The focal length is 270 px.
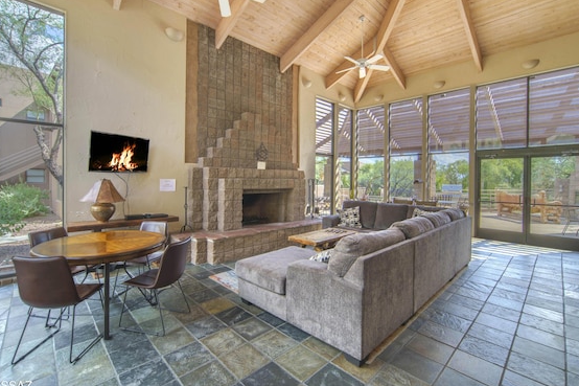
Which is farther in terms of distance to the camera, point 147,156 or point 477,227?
point 477,227

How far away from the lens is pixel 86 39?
147 inches

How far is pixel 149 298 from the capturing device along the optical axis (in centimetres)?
297

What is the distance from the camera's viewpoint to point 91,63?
3.80 meters

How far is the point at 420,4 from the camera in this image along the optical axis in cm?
573

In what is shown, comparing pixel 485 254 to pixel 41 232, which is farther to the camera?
pixel 485 254

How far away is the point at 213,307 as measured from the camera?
287cm

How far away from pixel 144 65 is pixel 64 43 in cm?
107

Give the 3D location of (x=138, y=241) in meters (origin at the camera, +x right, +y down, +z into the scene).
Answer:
(-1.46, 0.46, 2.56)

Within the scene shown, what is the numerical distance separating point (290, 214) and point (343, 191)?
293cm

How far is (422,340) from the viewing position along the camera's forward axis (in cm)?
241

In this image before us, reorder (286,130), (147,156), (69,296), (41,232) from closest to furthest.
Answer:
(69,296), (41,232), (147,156), (286,130)

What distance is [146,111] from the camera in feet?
14.5

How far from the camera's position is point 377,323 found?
217 cm

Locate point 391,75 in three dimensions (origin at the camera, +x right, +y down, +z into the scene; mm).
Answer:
(2854, -3314, 7647)

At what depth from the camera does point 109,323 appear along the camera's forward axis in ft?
7.72

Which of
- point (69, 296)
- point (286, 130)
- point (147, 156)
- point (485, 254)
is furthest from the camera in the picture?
point (286, 130)

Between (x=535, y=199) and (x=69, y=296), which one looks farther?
(x=535, y=199)

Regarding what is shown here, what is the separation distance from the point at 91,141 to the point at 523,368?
5.34 metres

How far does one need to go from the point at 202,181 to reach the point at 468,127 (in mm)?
6342

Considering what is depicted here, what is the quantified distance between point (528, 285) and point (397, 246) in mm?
2694

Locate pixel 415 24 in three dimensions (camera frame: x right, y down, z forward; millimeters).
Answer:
(2873, -3870, 6202)

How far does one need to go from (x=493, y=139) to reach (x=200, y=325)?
23.7ft
